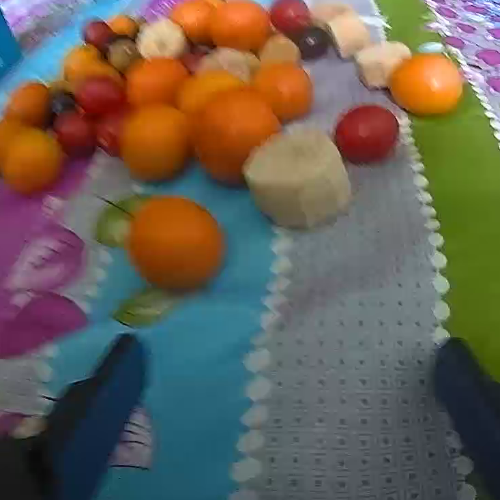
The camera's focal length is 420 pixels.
How wide does the pale chunk measure? A rough figure will do. 4 centimeters.
What's the distance from my viewpoint to the pale chunk? A rough figure will do. 15 centimeters.
